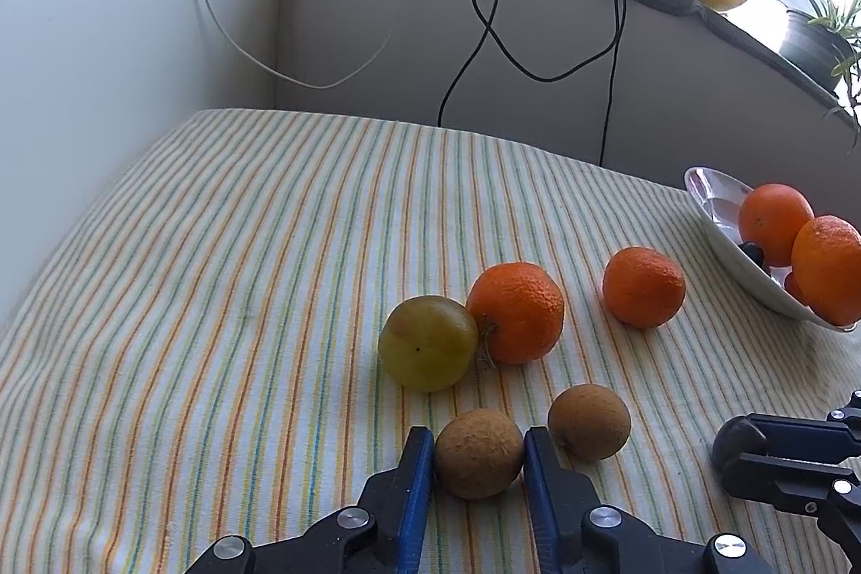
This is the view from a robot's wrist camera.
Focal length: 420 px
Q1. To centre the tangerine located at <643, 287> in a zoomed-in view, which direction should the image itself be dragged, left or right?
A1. Left.

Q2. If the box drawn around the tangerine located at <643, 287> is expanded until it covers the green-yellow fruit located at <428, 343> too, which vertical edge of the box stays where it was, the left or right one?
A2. Right.

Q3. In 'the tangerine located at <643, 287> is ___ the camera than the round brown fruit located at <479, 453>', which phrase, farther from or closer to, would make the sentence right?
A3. Farther from.

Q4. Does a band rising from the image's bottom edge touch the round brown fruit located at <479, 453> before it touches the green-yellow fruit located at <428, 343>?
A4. Yes.

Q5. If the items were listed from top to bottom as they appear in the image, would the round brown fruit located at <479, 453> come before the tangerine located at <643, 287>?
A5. No.

